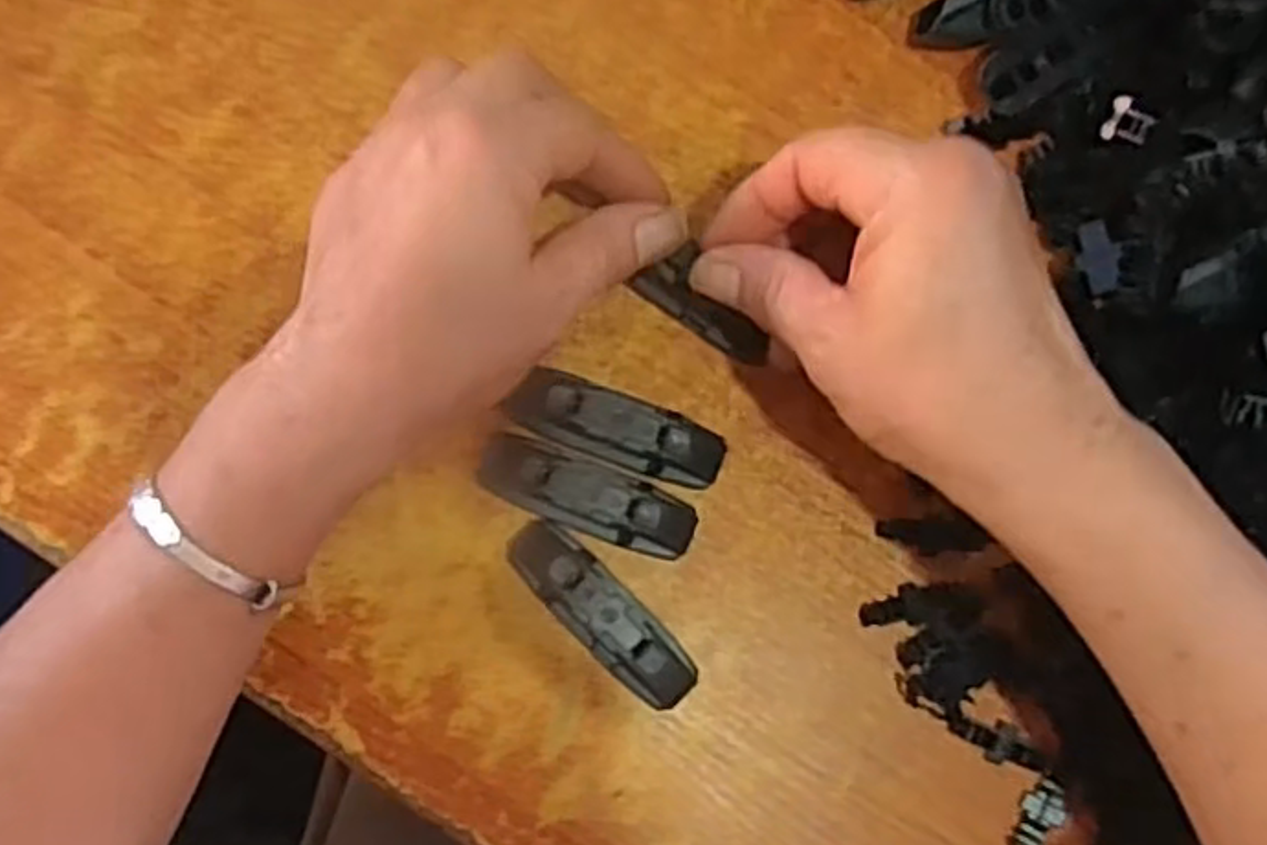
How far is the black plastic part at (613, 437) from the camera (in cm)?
36.4
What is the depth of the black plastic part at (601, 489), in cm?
36.2
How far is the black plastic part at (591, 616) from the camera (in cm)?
36.1
